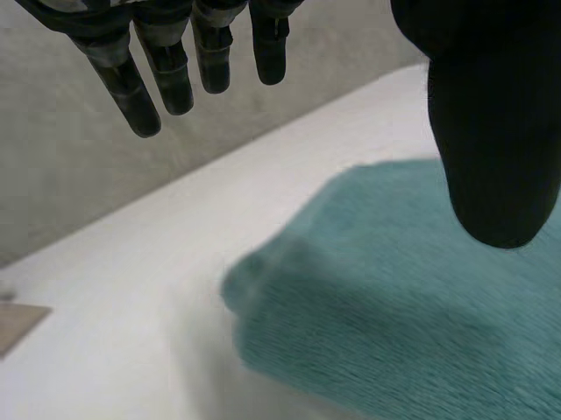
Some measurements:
Operator: camera to the surface at (209, 171) distance pls
Give it in inches.
Robot: 25.9
Operator: camera to the surface at (78, 160) distance pls
Give it in inches.
Robot: 23.7
Operator: camera to the surface at (177, 192) distance pls
Give it in inches.
Robot: 24.3
Operator: camera to the surface at (168, 354) distance pls
Give it in inches.
Robot: 10.4
Operator: camera to the surface at (1, 166) distance pls
Give it in inches.
Robot: 21.6
Operator: camera to the surface at (154, 182) distance pls
Give it in inches.
Robot: 26.6
Operator: depth of the surface at (124, 239)
Give it in inches.
Robot: 19.8
